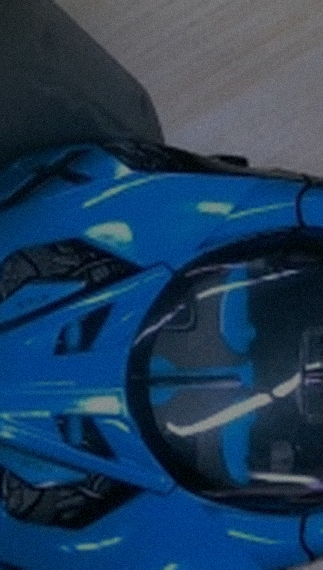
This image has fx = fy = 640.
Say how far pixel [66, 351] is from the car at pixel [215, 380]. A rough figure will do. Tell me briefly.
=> Around 0.02m, point to point.
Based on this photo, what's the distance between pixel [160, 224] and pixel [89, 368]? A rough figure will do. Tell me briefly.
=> My estimate is 0.02m.
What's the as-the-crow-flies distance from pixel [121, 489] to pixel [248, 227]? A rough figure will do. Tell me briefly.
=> 0.04m
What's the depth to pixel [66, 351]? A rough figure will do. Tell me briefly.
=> Around 0.08m.
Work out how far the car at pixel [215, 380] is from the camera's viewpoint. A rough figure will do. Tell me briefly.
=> I'd say 0.09m.
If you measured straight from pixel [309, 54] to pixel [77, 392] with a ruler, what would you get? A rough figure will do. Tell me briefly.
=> roughly 0.10m
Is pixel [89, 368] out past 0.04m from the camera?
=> yes
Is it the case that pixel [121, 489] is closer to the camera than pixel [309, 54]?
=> yes
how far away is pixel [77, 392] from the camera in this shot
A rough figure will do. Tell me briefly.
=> I'd estimate 0.08m.
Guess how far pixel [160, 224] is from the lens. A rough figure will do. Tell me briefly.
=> About 0.09m.
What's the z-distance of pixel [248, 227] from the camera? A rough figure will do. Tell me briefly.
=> I'd say 0.09m.
